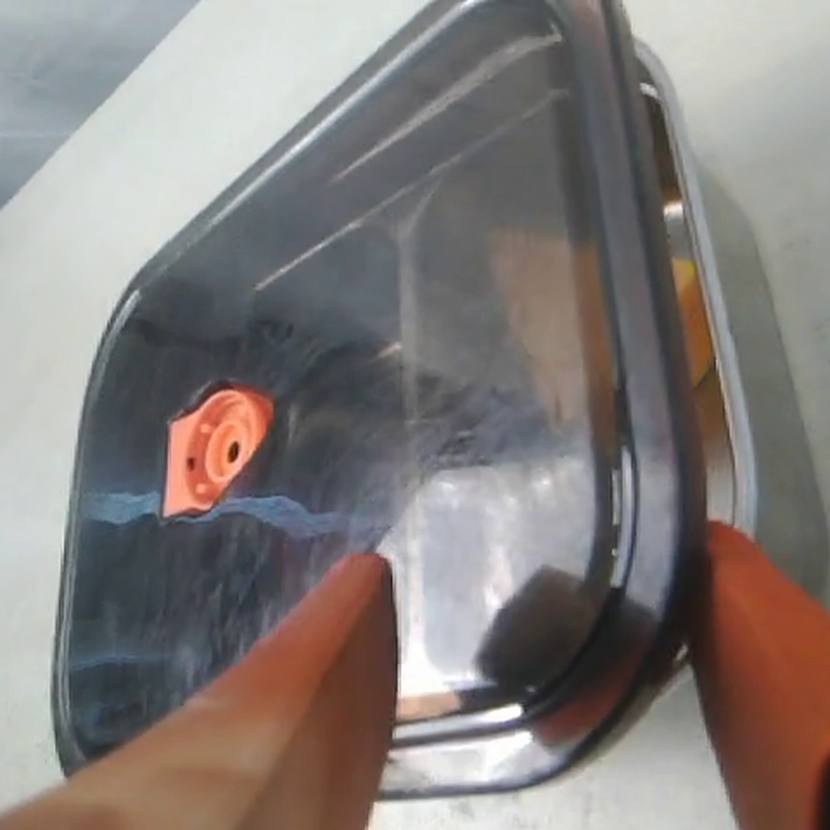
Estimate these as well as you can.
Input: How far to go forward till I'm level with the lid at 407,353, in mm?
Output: About 58 mm
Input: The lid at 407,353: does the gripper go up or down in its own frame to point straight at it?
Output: Up
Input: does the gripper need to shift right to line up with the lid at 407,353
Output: No
